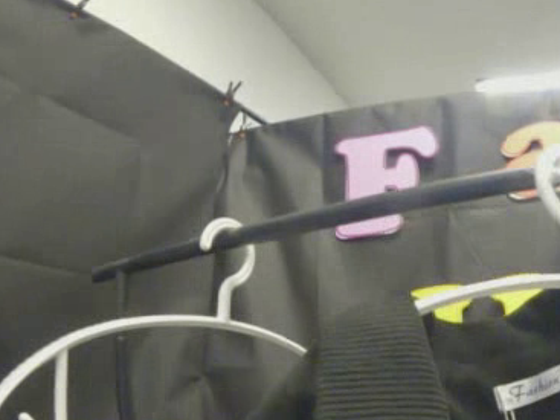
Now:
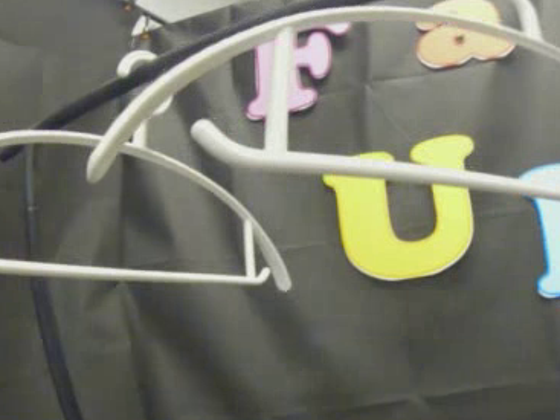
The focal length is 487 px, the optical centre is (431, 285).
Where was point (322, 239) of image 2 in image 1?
hidden
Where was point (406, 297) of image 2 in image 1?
out of view
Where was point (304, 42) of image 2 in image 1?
[393, 162]
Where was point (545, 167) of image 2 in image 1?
out of view
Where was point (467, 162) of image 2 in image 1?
hidden
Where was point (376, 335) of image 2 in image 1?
out of view
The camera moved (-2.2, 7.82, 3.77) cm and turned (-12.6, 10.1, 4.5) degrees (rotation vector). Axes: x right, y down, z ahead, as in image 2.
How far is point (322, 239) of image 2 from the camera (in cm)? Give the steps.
Match in image 1: hidden, so can't triangulate
Depth ≈ 98.4 cm
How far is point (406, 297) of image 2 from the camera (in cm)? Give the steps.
Match in image 1: out of view, so can't triangulate
Depth ≈ 97.2 cm
